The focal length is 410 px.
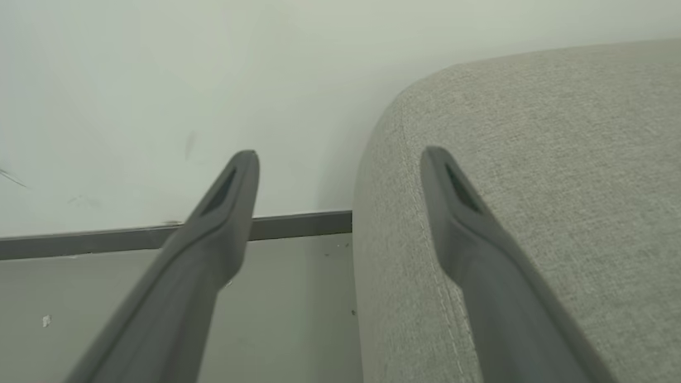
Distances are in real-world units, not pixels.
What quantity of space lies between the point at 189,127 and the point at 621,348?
43.4 centimetres

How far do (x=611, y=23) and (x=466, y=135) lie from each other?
0.922 ft

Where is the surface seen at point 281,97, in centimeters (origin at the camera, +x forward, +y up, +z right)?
(43.5, 10.4, -6.3)

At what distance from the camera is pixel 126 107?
0.43 metres

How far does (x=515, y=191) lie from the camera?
192 millimetres

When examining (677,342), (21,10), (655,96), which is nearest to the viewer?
(677,342)

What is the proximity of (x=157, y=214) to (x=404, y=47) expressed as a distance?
40.4cm

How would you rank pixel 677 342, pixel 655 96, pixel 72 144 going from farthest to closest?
pixel 72 144
pixel 655 96
pixel 677 342

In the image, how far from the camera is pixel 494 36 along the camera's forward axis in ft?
1.29

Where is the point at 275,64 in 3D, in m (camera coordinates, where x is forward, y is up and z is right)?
(0.405, 0.131, -0.066)

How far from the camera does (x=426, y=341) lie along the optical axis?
18.4 cm

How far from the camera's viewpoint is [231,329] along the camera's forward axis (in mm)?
519

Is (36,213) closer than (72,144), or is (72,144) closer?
(72,144)

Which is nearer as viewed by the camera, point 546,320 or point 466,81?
point 546,320

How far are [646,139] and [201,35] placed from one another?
358 mm

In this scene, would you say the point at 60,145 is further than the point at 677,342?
Yes

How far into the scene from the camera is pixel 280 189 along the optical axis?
0.54 metres

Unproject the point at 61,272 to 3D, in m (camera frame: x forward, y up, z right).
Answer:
(0.589, -0.120, -0.410)

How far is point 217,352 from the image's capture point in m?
0.50

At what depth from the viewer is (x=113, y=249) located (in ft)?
2.00

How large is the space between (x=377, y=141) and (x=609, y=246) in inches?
6.49

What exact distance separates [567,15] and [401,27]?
15.6cm

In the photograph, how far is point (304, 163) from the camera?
508 millimetres
